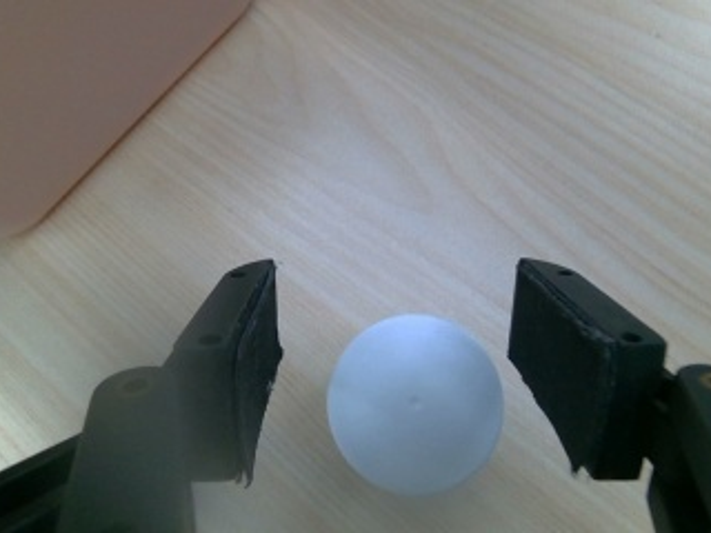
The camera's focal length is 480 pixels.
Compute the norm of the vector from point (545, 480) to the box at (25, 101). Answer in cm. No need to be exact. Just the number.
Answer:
19
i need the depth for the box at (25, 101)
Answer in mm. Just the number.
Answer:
135
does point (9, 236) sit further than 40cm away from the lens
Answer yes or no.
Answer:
No
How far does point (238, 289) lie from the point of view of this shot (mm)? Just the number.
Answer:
89
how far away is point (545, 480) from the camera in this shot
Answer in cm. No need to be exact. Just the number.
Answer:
16
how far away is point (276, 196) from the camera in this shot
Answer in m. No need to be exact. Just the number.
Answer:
0.17
